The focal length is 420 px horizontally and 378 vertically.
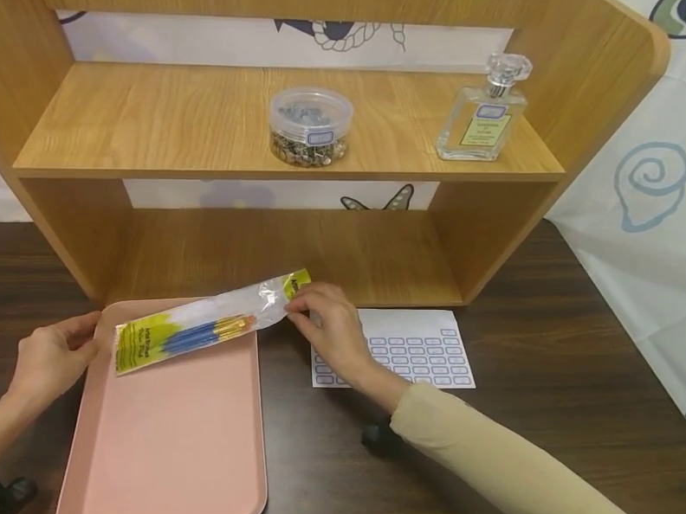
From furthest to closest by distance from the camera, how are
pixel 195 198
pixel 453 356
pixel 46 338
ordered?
pixel 195 198 > pixel 453 356 > pixel 46 338

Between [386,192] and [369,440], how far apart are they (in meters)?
0.424

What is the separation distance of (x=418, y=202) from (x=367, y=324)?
0.858ft

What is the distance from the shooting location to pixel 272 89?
1.438 feet

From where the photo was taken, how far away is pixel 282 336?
0.534 meters

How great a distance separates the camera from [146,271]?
55.0 cm

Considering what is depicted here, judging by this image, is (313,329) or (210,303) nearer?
(313,329)

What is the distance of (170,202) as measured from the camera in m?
0.629

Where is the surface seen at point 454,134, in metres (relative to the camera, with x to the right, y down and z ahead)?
(0.094, -0.116, 0.370)

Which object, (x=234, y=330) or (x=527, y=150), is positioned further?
(x=234, y=330)

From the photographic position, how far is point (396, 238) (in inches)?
26.03

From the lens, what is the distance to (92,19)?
1.324 feet

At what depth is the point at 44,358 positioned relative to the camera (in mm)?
359

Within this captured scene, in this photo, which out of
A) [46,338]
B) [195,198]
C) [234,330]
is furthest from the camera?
[195,198]

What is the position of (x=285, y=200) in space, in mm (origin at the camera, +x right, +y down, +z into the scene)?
(-93, -100, 666)

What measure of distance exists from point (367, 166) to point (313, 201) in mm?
317

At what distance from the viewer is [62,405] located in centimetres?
43.1

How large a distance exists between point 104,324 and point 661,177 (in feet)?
2.384

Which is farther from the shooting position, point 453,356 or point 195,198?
point 195,198

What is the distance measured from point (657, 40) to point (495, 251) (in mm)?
271

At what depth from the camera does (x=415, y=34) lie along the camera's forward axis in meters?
0.484

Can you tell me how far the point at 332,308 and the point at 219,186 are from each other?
0.323 meters

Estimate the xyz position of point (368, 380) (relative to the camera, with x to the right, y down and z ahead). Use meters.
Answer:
(0.024, 0.137, 0.418)
